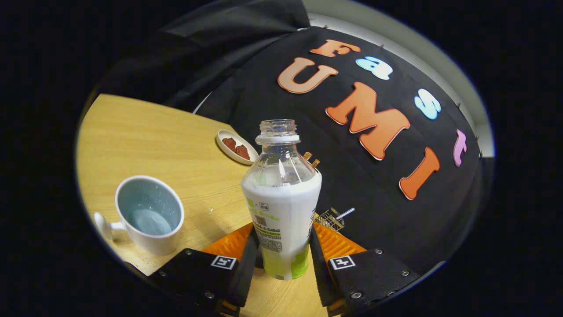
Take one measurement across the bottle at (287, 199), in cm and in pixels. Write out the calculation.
Real size ≈ 5.1 cm
Endpoints: (242, 192), (316, 204)
Apparent size = √((316 − 242)² + (204 − 192)²) = 75 px
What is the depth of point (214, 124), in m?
0.60
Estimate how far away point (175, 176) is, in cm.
22.2
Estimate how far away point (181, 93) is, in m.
0.67
